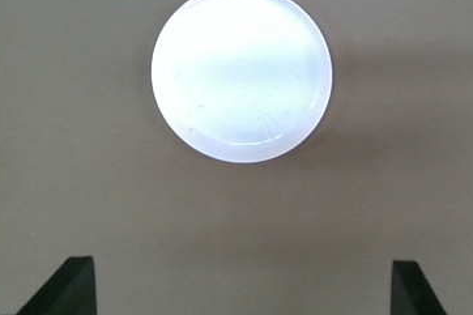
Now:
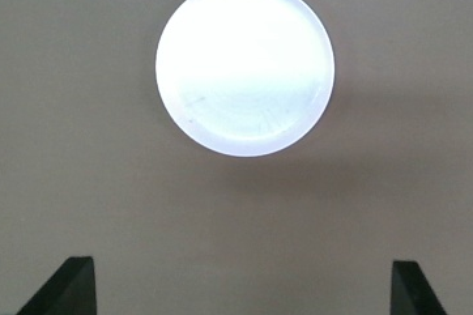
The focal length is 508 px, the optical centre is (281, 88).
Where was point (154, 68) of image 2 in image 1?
[150, 78]
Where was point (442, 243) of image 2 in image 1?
[450, 238]
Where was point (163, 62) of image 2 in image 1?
[159, 72]
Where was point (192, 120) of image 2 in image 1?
[192, 129]
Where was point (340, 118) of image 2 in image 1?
[341, 118]
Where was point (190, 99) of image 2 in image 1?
[188, 108]
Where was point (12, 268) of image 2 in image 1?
[27, 280]
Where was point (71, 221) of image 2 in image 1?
[80, 232]
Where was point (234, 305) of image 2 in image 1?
[246, 306]
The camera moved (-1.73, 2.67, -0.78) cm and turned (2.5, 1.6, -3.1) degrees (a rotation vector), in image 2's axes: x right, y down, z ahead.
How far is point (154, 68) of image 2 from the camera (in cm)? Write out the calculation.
Match in image 1: (150, 78)
Lens distortion: small
With the camera's turn undone = (150, 78) rotated by (-2.5, -1.6, 3.1) degrees = (135, 93)
Disparity in y = 93 - 68 = 25 px
Pixels from centre = 93 - 88 = 5 px
Depth = (focal length * move down - pixels from centre * move ahead) / disparity = (508 * 2.67 - 5 * (-0.78)) / 25 = (1356.36 - (-3.9)) / 25 = 1360.26 / 25 = 54.4 cm
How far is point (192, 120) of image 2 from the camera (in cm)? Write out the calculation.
Match in image 1: (192, 129)
Lens distortion: small
With the camera's turn undone = (192, 129) rotated by (-2.5, -1.6, 3.1) degrees = (174, 146)
Disparity in y = 146 - 120 = 26 px
Pixels from centre = 146 - 88 = 58 px
Depth = (focal length * move down - pixels from centre * move ahead) / disparity = (508 * 2.67 - 58 * (-0.78)) / 26 = (1356.36 - (-45.24)) / 26 = 1401.6 / 26 = 53.9 cm
